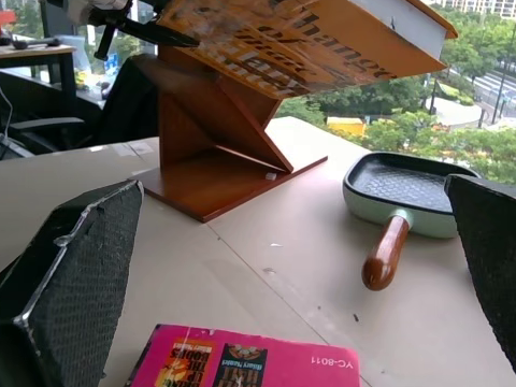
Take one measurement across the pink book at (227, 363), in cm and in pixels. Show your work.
Real size ≈ 14.8 cm
Endpoints: (138, 363), (358, 363)
Size in the image = 358 − 138 = 220 px
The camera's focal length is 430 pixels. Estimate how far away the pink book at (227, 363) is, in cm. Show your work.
Distance from the camera = focal length × real size / size in the image = 430 × 14.8 / 220 = 28.9 cm
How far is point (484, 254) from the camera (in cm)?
8.5
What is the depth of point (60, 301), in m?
0.063
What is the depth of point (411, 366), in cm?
32.1
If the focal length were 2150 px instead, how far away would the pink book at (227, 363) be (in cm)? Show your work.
Distance from the camera = focal length × real size / size in the image = 2150 × 14.8 / 220 = 144.6 cm
